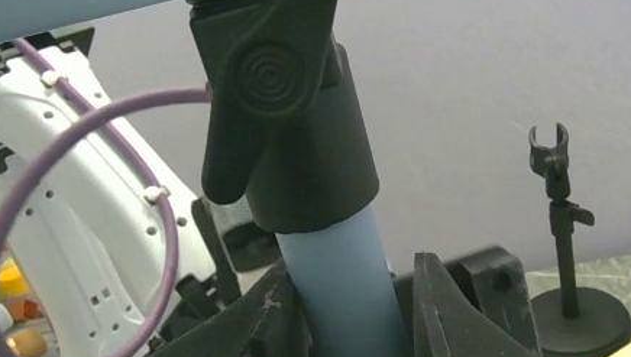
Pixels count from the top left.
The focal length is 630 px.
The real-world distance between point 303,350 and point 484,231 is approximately 69.4 cm.
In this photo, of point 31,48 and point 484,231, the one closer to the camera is point 31,48.
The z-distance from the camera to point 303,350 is 11.8 cm.
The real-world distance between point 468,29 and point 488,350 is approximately 64.7 cm.
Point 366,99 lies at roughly 73.3 cm from the camera.
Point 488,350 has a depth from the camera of 8.3 cm.
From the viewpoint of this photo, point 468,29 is 68.5 cm away.
